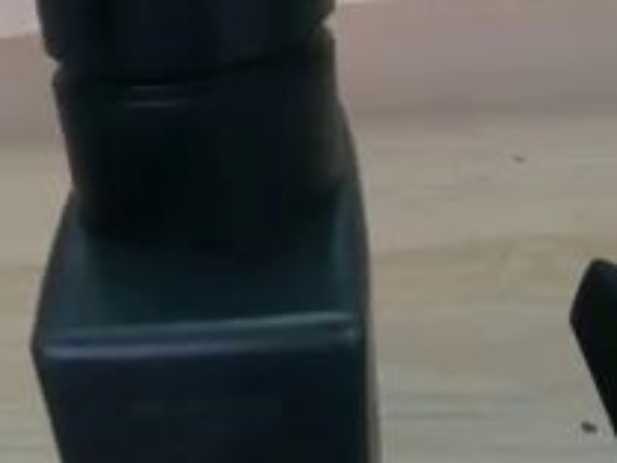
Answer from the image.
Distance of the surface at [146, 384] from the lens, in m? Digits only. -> 0.082
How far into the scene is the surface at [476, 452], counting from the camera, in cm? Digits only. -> 19.3
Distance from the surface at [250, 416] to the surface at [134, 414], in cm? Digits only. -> 1.0
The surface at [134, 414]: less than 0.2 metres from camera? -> yes
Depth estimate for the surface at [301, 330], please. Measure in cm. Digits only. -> 8.1
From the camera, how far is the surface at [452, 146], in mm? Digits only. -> 297
